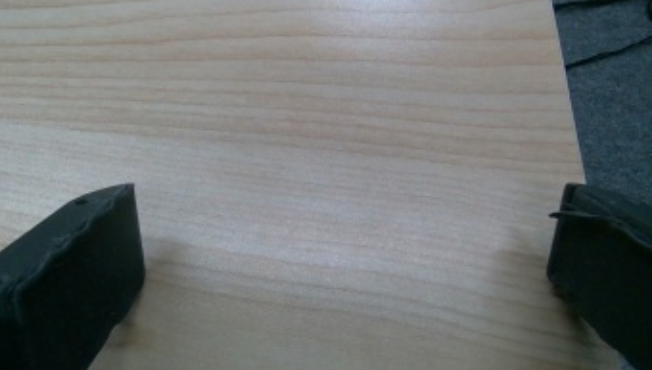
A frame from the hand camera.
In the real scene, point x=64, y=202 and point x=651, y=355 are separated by 12.6 centimeters, point to point.
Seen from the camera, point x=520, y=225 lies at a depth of 10.7 centimeters.
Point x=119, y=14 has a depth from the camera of 13.2 centimeters.
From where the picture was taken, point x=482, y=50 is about 13.0 centimeters away.
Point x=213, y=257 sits 10.1 centimeters from the camera.
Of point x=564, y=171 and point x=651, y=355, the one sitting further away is point x=564, y=171.
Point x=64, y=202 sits 10.5 centimeters from the camera.
